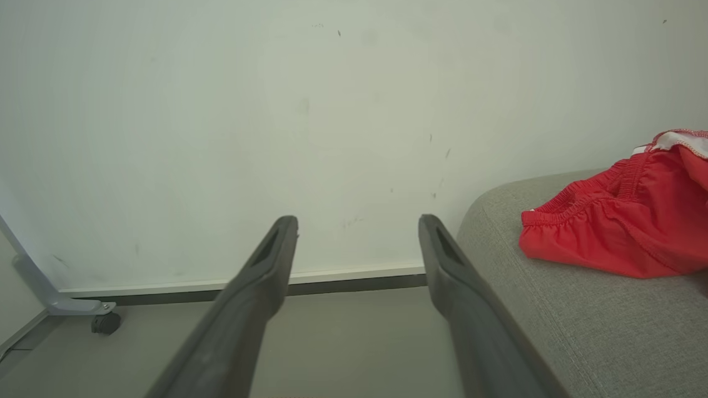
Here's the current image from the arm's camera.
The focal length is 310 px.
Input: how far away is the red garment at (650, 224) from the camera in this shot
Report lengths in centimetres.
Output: 26.1 centimetres, roughly.
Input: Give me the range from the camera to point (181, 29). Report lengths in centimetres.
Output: Looks like 55.7 centimetres.
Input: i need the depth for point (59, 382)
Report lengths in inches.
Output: Point (59, 382) sits about 26.2 inches away.
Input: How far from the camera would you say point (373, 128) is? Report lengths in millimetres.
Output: 599 millimetres from the camera.
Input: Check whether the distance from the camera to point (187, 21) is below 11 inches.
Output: Nope.
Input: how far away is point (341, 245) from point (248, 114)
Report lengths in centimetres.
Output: approx 34.9 centimetres
